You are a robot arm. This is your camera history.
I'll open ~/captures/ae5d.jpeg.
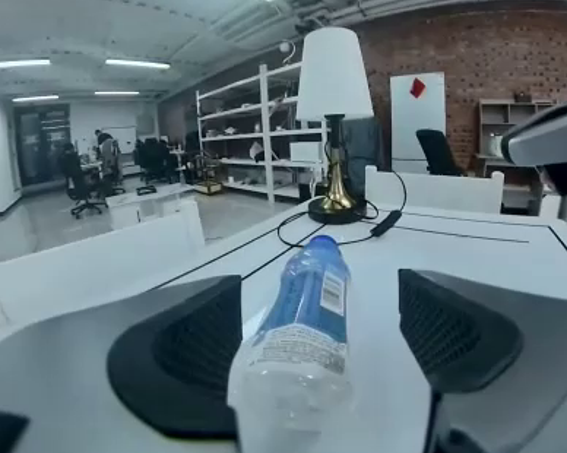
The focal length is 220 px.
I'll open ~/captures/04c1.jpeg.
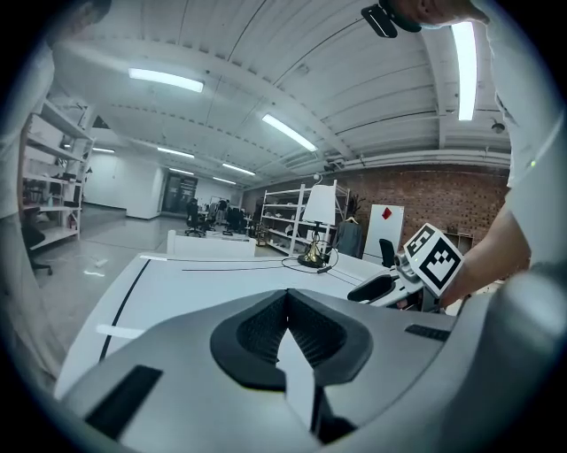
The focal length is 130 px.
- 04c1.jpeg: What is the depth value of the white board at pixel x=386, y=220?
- About 1.81 metres.
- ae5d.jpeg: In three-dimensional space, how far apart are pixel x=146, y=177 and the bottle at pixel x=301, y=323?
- About 6.25 metres.
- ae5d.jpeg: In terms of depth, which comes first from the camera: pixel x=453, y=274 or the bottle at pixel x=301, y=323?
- The bottle at pixel x=301, y=323.
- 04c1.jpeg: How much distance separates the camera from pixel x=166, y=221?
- About 4.39 metres.
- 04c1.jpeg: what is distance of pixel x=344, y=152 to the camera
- About 2.68 metres.
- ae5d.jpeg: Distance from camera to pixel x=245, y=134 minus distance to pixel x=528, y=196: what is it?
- About 1.71 metres.
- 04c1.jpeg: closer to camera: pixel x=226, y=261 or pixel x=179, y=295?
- Pixel x=179, y=295.
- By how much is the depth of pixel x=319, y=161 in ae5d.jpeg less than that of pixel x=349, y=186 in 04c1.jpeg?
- 0.49 metres.
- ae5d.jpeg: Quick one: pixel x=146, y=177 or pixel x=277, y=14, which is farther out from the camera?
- Pixel x=146, y=177.
